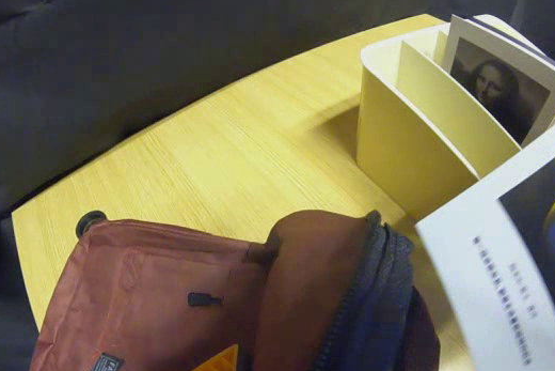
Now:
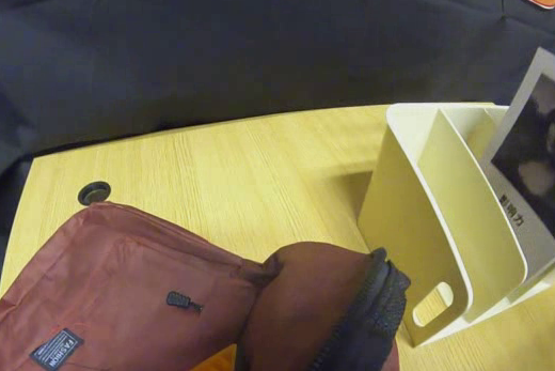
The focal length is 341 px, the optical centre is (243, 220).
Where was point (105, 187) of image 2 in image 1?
[97, 215]
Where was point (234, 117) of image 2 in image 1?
[193, 101]
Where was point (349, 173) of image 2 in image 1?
[329, 119]
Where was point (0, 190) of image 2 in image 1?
out of view
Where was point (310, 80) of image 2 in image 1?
[254, 43]
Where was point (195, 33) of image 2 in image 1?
[129, 31]
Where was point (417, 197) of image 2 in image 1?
[424, 131]
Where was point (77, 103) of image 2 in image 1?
[34, 141]
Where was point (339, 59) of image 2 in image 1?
[277, 14]
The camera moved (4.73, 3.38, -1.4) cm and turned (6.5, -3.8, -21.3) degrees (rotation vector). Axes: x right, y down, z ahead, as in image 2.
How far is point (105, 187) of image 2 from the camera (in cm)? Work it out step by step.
In image 1: (97, 215)
Lens distortion: too large to triangulate
Depth ≈ 53.8 cm
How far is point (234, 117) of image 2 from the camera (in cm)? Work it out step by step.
In image 1: (193, 101)
Lens distortion: too large to triangulate
Depth ≈ 60.6 cm
